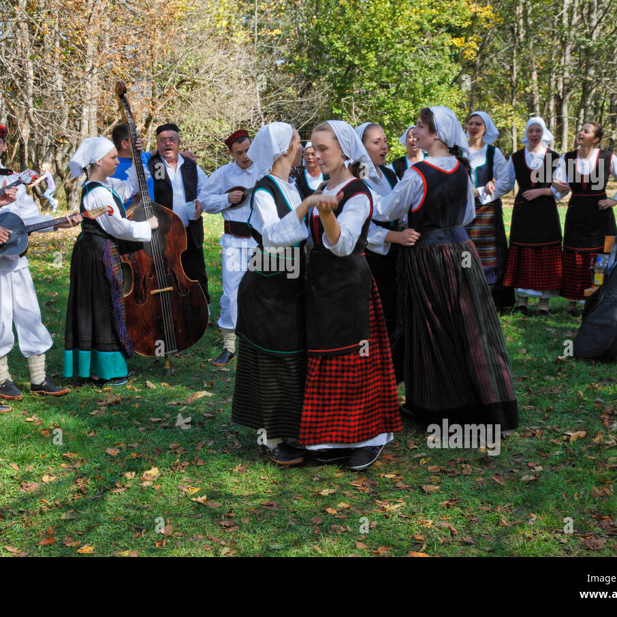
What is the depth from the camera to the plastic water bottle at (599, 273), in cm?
714.8
